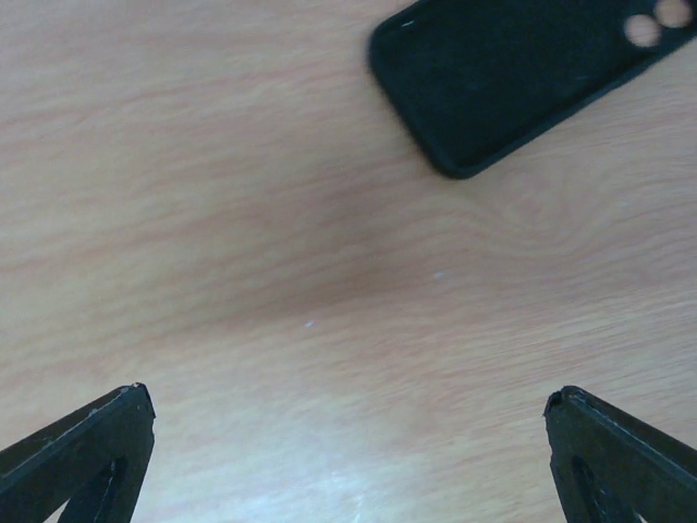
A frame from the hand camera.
Input: What's the z-distance of the spot at (36, 122) from the camera?
(A) 0.182 metres
(B) 0.103 metres
(C) 0.033 metres
(D) 0.058 metres
Output: A
Input: Estimate the distance from the camera to the spot at (496, 216).
(A) 0.292 metres
(B) 0.461 metres
(C) 0.185 metres
(D) 0.727 metres
Output: C
Input: What's the distance to the spot at (72, 345) from the camera position?
(A) 0.175 metres
(B) 0.332 metres
Output: A
Input: For this image, determine the depth of the spot at (374, 473).
(A) 0.081 metres
(B) 0.376 metres
(C) 0.174 metres
(D) 0.810 metres
Output: C
Input: Depth reading at the spot at (509, 366)?
(A) 0.289 metres
(B) 0.070 metres
(C) 0.112 metres
(D) 0.180 metres
Output: D
